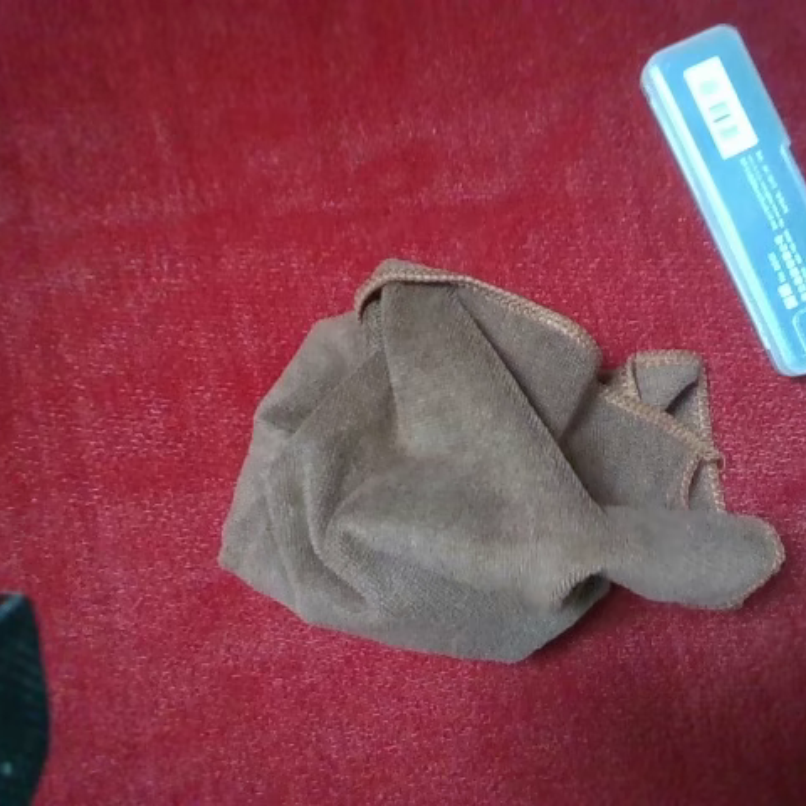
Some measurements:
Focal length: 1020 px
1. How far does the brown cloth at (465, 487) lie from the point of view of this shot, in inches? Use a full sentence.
The camera is separated from the brown cloth at (465, 487) by 11.6in.
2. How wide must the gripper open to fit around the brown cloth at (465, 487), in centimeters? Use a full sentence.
Measured across, the brown cloth at (465, 487) comes to 11.4cm.
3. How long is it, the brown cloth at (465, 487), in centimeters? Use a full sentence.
In the real world, the longest dimension of the brown cloth at (465, 487) is about 18.1cm.
